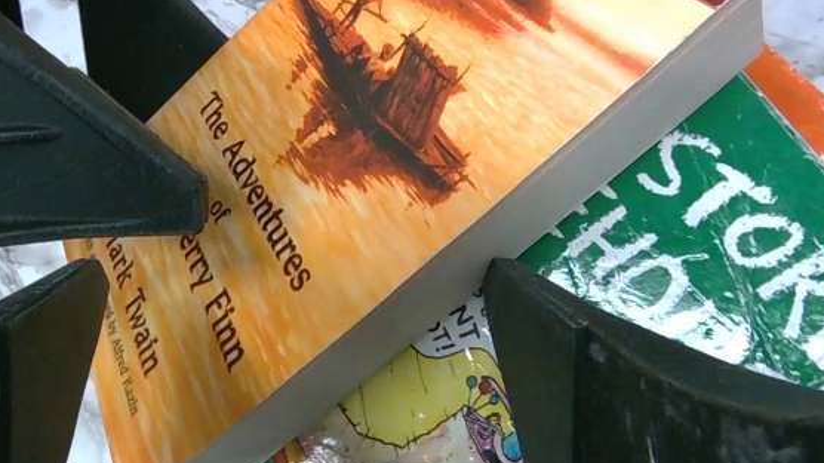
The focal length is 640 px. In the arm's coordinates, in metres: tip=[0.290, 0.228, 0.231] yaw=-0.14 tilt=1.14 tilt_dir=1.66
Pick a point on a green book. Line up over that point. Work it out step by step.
Green book: pixel (723, 245)
Going straight down, the gripper lands at: (290, 270)
Offset right in the image ≈ 0.089 m
Offset up in the image ≈ 0.002 m
Image right, in the arm's axes = (cos(yaw), sin(yaw)) = (cos(-0.14), sin(-0.14)) = (0.990, -0.140)
Image up, in the arm's axes = (-sin(yaw), cos(yaw)) = (0.140, 0.990)
Move = offset right * image right + offset up * image up = 0.089 * (0.990, -0.140) + 0.002 * (0.140, 0.990) = (0.088, -0.010) m
Goal = tip + move = (0.290, 0.228) + (0.088, -0.010) = (0.378, 0.218) m
Distance to move = sqrt(0.088^2 + (-0.010)^2) = 0.089 m
Lined up to begin with (within 0.02 m)? 0.089 >= 0.02, so no
